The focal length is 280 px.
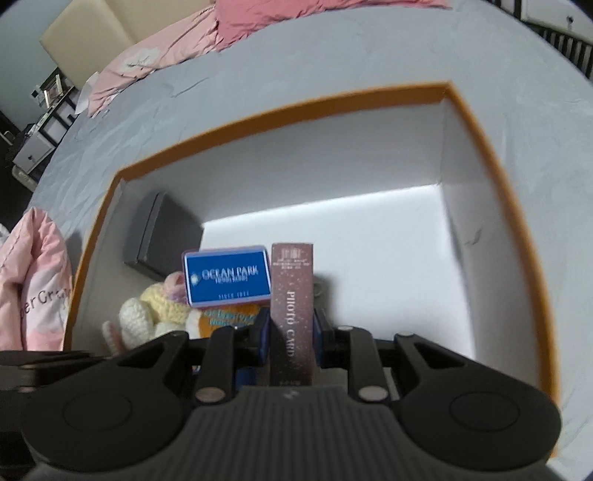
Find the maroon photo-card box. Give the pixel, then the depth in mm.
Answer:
(292, 296), 132 mm

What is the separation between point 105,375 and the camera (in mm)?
55

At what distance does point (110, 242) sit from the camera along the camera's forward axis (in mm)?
214

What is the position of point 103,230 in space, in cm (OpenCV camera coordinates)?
(-17.2, -1.7, 20.8)

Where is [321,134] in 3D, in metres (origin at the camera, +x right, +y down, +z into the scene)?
(0.021, -0.085, 0.193)

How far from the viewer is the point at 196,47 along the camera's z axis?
63.3 centimetres

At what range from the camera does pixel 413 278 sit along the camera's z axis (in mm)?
211

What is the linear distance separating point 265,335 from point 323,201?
0.185 metres

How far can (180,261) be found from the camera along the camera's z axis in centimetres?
25.8

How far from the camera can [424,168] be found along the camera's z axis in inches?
8.57

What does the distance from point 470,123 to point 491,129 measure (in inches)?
7.78

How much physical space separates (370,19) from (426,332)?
2.188 feet

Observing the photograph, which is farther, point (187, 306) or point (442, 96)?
point (187, 306)

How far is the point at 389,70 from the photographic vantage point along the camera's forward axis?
34.6 centimetres

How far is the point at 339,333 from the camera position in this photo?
0.326 ft

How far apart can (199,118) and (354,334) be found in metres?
0.469

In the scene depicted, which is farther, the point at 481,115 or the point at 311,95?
the point at 311,95

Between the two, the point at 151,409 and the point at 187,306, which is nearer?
the point at 151,409
